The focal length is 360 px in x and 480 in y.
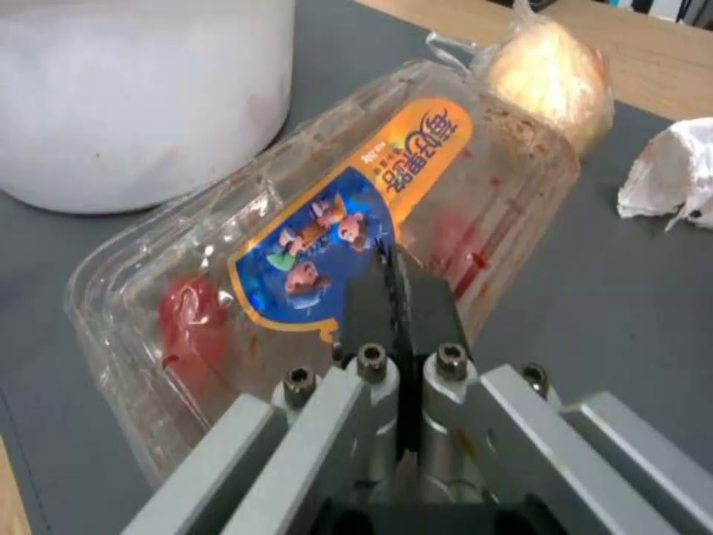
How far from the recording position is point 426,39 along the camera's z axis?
358 millimetres

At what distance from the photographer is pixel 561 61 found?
8.32 inches

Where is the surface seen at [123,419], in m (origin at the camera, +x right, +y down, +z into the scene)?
(-0.084, 0.042, 0.129)

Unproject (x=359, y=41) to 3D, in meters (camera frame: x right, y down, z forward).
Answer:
(0.002, -0.161, 0.348)

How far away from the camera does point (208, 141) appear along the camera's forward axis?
7.55 inches

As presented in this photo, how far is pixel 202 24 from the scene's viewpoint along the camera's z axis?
158 millimetres

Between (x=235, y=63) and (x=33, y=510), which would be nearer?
(x=33, y=510)

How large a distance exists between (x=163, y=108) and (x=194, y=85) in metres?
0.016

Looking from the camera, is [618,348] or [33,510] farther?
[618,348]

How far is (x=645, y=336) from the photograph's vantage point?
0.157 meters

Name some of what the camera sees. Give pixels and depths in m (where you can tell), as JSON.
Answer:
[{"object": "beige wrapped ball", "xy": [549, 74], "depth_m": 0.211}, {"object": "crumpled napkin", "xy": [668, 178], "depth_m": 0.188}, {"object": "clear clamshell tray", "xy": [298, 245]}]

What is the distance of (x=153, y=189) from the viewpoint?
19.0 cm

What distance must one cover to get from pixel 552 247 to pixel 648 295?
4.4 cm

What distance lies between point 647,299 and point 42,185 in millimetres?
300

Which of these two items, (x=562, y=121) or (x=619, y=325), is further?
(x=562, y=121)

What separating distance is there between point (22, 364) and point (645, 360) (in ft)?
0.833

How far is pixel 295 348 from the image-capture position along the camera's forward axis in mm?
120

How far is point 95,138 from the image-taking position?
166mm
